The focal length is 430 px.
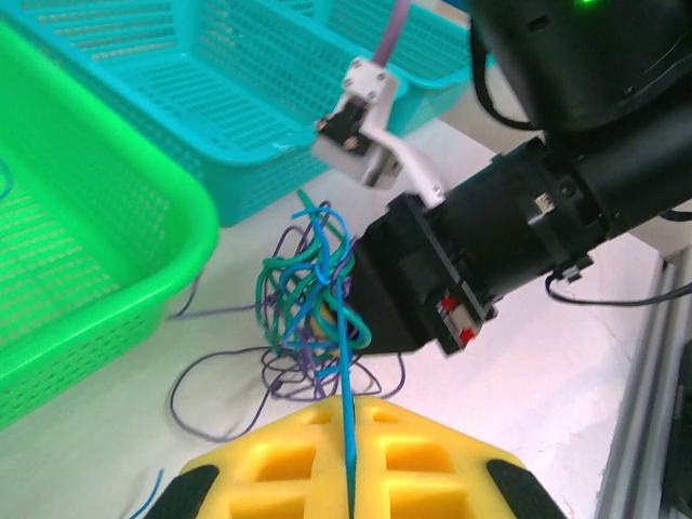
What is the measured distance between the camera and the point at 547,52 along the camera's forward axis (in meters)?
0.128

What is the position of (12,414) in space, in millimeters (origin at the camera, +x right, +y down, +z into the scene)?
(-173, 81, 219)

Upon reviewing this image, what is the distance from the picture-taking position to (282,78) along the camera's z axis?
0.509 m

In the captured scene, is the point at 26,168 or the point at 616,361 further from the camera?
the point at 616,361

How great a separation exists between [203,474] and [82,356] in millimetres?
204

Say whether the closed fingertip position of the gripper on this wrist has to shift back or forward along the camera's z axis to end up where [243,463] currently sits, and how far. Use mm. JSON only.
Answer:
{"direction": "back", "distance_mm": 29}

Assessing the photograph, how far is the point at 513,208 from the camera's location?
17.2 centimetres

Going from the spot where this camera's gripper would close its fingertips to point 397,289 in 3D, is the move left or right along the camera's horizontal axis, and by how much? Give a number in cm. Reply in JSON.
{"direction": "right", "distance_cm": 2.2}

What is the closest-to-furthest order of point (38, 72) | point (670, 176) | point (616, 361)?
point (670, 176) → point (38, 72) → point (616, 361)

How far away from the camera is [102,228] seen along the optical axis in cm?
32.2

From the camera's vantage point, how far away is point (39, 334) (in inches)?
6.96

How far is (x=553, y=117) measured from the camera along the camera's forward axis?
0.475ft

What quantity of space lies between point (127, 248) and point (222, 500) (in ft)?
0.970

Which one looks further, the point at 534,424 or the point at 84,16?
the point at 84,16

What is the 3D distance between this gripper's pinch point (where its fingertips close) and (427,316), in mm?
86

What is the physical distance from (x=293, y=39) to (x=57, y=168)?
0.291 metres

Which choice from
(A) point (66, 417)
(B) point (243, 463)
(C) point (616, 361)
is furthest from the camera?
(C) point (616, 361)

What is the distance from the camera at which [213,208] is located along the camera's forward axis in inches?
10.05

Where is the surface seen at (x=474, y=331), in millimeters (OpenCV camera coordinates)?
(50, 29, 168)

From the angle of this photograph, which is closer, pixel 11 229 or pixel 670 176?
pixel 670 176

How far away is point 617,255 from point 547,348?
0.715 feet

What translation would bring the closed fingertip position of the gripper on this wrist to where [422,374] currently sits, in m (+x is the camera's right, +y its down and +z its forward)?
(0.057, 0.054, 0.234)

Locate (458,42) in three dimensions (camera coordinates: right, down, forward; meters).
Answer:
(0.168, -0.323, 0.631)

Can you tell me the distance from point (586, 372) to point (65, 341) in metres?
0.389

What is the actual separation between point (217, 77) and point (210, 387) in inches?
16.68

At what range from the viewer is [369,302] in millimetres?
201

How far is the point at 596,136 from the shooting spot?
158 mm
